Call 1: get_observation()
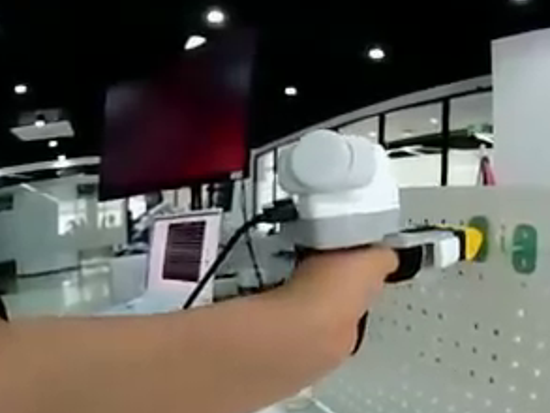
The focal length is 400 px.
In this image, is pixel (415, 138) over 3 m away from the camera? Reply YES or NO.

YES

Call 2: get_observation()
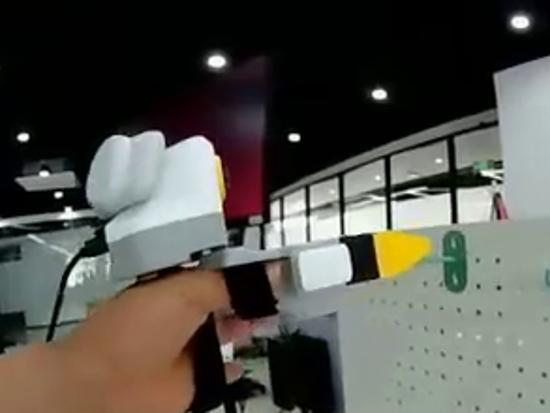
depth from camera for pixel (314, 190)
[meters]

6.13 m

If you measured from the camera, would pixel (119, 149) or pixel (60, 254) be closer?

Pixel (119, 149)

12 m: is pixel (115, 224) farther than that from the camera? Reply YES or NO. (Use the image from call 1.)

NO

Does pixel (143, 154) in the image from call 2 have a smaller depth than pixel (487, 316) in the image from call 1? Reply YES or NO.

YES

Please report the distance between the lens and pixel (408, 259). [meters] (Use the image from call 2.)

0.22 m

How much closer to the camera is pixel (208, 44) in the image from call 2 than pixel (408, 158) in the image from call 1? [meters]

1.33 m

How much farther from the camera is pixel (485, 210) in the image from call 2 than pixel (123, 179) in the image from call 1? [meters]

2.42 m

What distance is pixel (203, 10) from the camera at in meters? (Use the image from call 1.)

3.15 m

